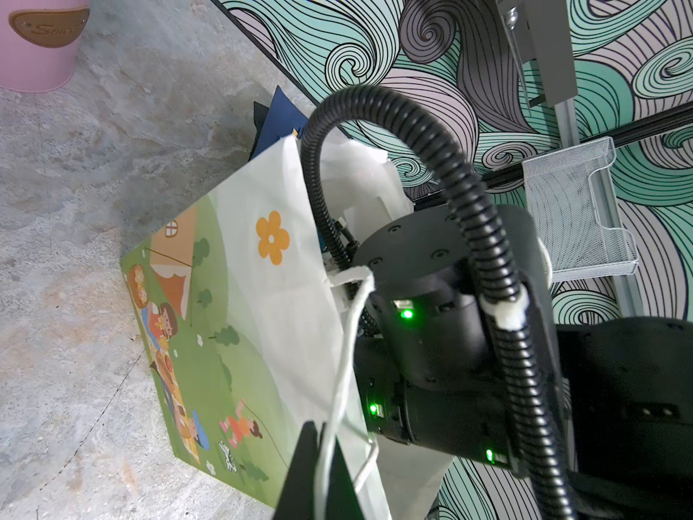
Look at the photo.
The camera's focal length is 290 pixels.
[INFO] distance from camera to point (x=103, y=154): 28.9 centimeters.
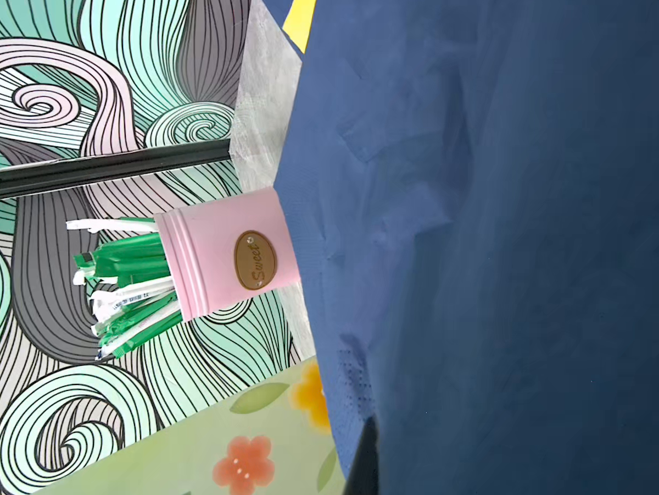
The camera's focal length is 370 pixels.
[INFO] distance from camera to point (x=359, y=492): 7.4 centimeters.
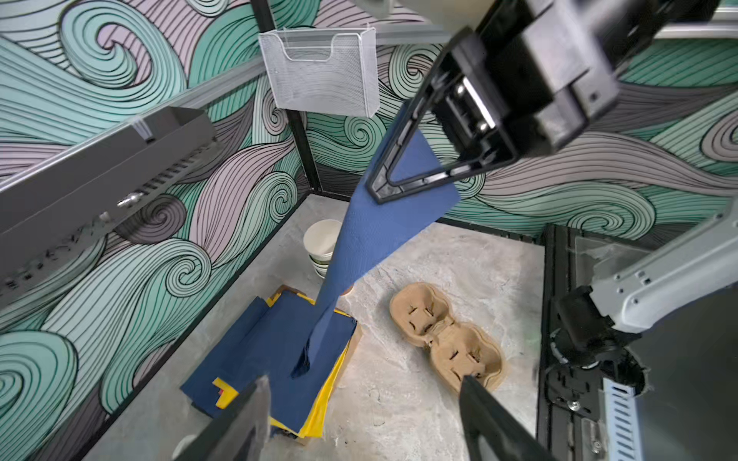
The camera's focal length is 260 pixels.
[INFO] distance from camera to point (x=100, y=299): 48.8 centimeters.
